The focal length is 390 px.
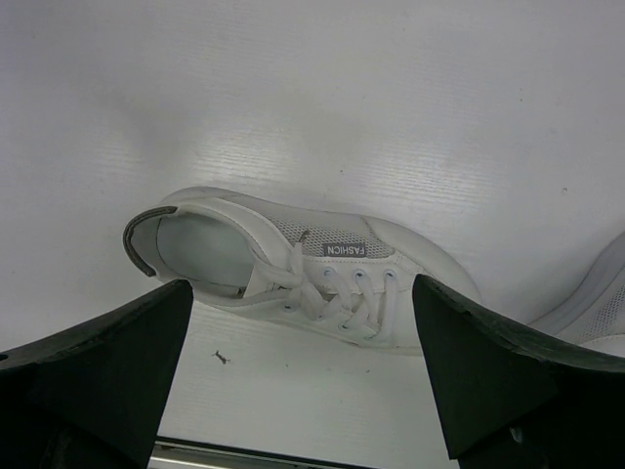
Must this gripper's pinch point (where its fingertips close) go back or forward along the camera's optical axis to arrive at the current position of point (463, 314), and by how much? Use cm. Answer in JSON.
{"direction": "back", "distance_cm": 4.7}

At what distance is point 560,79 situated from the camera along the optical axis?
0.28 metres

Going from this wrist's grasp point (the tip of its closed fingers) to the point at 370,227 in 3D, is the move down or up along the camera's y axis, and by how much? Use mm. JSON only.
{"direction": "up", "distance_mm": 26}

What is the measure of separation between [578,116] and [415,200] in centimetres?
13.5

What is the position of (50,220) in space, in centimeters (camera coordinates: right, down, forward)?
(-20.4, -1.3, 29.5)

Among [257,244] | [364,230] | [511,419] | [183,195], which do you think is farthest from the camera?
[183,195]

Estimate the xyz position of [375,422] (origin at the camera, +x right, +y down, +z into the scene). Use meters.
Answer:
(0.048, 0.146, 0.302)

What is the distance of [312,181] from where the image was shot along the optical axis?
290 mm

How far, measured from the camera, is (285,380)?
0.987 feet

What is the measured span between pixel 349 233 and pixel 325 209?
0.05 meters

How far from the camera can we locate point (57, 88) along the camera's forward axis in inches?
11.34

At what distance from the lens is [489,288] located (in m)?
0.29

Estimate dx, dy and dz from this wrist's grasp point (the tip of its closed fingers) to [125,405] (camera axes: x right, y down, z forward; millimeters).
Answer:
(-43, 24, -52)

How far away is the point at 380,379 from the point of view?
299 millimetres

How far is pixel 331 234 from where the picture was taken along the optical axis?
241mm

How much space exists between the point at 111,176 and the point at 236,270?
12.3cm

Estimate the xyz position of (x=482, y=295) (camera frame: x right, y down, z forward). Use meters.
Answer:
(0.128, 0.044, 0.293)

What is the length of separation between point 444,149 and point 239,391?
243 millimetres

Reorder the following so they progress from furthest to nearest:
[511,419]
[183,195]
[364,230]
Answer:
1. [183,195]
2. [364,230]
3. [511,419]

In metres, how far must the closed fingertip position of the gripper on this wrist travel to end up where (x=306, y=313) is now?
0.07

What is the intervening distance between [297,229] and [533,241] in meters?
0.18

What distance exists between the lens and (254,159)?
0.950ft

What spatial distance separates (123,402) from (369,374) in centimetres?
23.2

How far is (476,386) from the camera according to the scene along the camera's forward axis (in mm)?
93

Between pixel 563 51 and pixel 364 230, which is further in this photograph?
pixel 563 51

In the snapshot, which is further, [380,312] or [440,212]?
[440,212]

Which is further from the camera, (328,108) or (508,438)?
(328,108)
